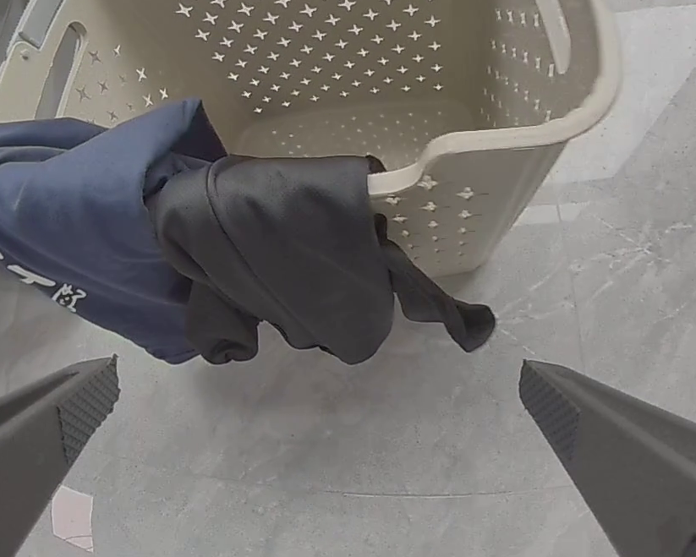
[request] I'd like the distance from the camera to the spot at [445, 393]. (in centimetres) Roughly is fine.
[reply] Along the camera's viewing axis, the spot at [445, 393] is 48 centimetres out.
[request] Give me the depth of the spot at [517, 109]. (in centimetres) Roughly is fine.
[reply] From the lens, the spot at [517, 109] is about 32 centimetres away.
[request] I want to know how far the spot at [483, 401] is from the camera. (in centimetres) Roughly is fine.
[reply] The z-distance from the camera to the spot at [483, 401] is 47 centimetres.
[request] is the spot at [199, 474] further away than 30 centimetres from cam
(Y/N)
[reply] Y.
[request] Estimate the distance from the camera to the spot at [501, 67]. (in centimetres) Roughly is fine.
[reply] The spot at [501, 67] is at a depth of 34 centimetres.
